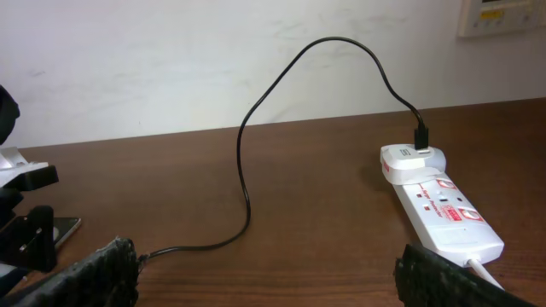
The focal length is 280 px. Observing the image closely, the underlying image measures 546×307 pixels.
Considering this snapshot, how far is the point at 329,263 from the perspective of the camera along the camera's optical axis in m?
0.284

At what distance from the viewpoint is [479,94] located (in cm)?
58.0

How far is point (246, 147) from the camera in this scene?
0.536 metres

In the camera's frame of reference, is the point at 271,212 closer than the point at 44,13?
Yes

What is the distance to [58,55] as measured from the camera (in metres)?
0.585

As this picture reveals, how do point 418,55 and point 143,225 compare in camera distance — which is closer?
point 143,225

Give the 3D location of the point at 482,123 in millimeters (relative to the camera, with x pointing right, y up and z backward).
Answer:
(390, 54, -505)

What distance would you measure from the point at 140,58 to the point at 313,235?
0.509 meters

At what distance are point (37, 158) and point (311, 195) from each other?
64.9cm

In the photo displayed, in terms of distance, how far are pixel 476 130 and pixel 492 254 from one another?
1.027 ft

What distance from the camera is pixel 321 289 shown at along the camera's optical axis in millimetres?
260

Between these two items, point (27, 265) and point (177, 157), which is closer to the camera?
point (27, 265)

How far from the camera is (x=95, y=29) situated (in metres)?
0.557

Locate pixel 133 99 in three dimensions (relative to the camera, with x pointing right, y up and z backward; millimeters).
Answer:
(-310, 120, -623)

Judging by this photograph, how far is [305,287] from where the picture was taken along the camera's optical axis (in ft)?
0.865

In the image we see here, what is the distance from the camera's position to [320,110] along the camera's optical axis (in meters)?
0.617

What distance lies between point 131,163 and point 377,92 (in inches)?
20.79
